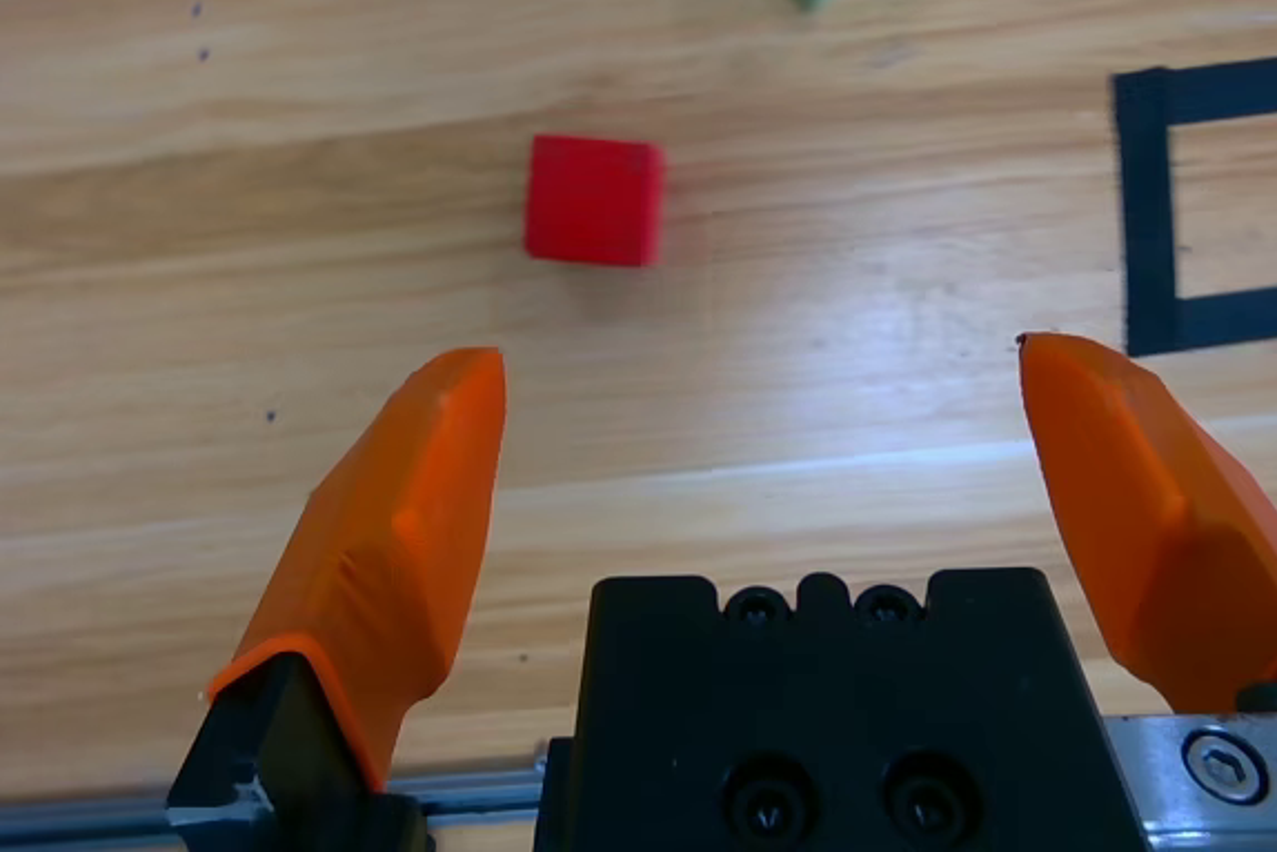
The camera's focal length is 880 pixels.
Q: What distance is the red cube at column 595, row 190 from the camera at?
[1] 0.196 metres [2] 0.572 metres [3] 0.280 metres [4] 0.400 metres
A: 3
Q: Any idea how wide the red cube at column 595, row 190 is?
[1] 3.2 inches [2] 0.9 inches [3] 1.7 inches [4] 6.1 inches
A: 3
